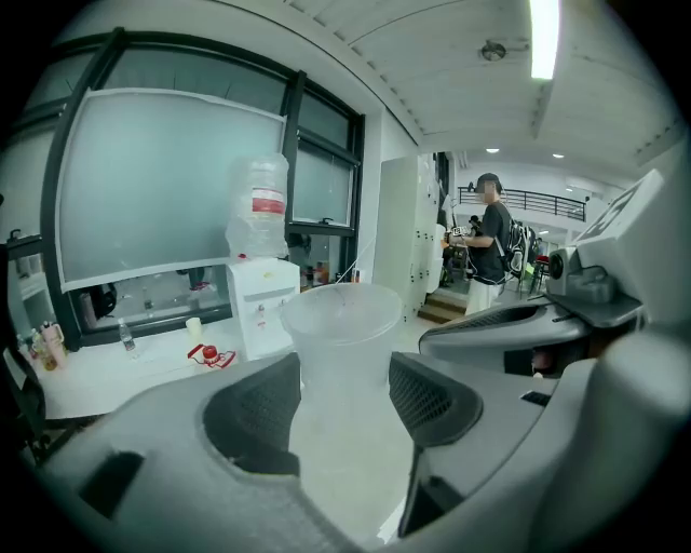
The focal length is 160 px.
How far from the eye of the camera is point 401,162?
1388 millimetres

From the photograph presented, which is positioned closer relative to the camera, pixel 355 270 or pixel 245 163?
pixel 245 163

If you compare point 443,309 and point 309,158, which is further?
point 443,309

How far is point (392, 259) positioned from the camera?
5.215 feet

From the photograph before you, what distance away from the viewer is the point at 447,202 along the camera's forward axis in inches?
101.58

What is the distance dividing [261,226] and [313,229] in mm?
858

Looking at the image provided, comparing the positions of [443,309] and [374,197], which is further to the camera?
[443,309]

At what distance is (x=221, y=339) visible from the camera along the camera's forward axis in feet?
2.51

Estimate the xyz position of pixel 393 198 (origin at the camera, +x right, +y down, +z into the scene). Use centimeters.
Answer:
(46.7, -75.5, 149.6)

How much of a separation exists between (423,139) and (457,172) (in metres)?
4.86

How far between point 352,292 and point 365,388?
0.06 meters

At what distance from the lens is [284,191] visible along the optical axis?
0.69 metres

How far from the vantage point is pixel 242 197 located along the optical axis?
553mm

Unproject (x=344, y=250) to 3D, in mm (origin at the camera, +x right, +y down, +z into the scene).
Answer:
(-17, -293, 1945)

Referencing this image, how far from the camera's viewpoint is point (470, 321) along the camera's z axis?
0.10 meters

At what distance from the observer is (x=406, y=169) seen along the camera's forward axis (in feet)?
4.49

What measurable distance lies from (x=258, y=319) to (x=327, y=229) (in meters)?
1.12
